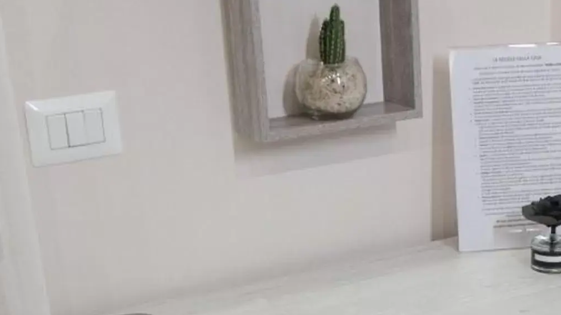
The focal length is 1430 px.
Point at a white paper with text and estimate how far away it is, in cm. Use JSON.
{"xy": [520, 140], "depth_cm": 207.3}
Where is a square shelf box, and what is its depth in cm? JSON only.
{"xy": [297, 10], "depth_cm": 194.2}
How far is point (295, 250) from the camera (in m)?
2.056
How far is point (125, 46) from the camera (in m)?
1.815
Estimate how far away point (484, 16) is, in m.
2.108
